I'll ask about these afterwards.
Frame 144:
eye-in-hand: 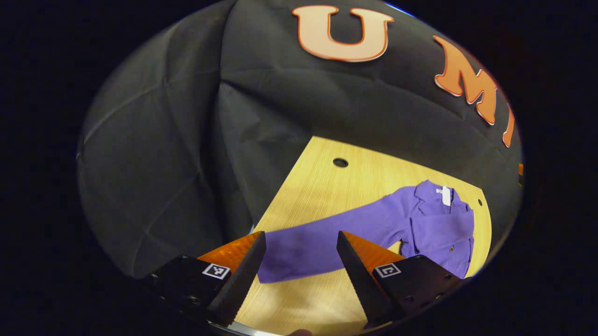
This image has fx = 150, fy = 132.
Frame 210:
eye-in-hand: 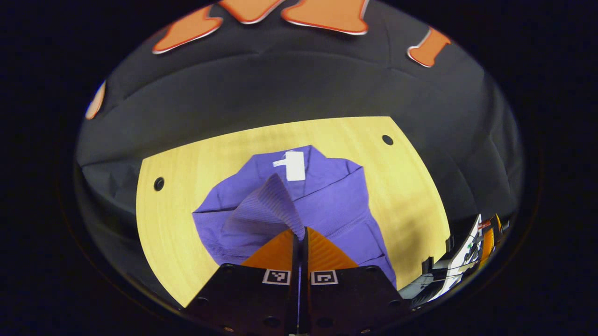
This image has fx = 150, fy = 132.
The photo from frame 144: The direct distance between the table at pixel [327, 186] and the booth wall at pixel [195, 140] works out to 52.3 cm.
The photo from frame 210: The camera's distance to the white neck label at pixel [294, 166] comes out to 43.0 cm.
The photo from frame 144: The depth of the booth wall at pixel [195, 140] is 47.4 cm.
